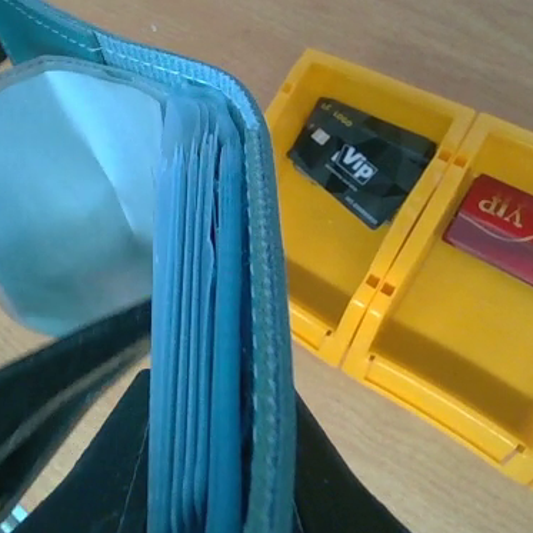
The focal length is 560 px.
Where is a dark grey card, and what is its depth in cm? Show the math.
Pixel: (360, 163)
Edge pixels: (334, 197), (380, 121)
Size in the image = √((380 − 334)² + (197 − 121)²) = 89 px
True size ≈ 6.4 cm
Distance = focal length × true size ÷ size in the image = 560 × 6.4 ÷ 89 = 40.3 cm
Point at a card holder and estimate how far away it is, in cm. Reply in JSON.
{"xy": [225, 290], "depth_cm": 7.5}
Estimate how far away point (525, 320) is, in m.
0.36
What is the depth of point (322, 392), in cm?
39.1
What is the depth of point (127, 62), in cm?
10.7
